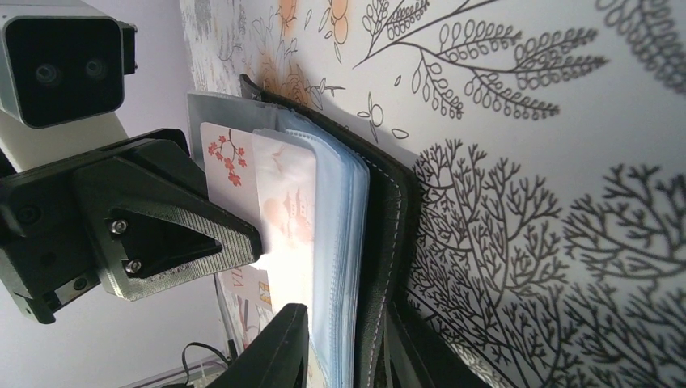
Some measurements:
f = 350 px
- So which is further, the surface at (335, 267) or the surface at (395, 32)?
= surface at (335, 267)
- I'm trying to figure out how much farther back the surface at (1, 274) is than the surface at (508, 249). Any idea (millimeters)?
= 84
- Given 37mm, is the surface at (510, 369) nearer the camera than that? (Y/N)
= N
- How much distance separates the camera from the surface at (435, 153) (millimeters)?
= 73
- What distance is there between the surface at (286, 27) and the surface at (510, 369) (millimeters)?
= 135
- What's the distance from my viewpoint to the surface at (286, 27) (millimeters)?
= 138
